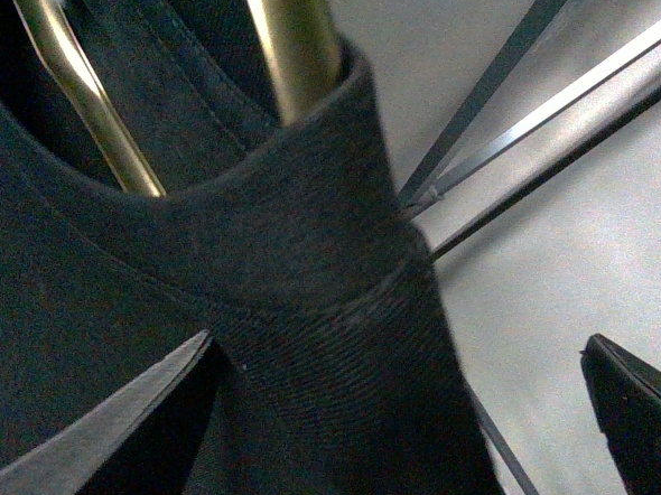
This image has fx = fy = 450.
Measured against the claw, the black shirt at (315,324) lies left.
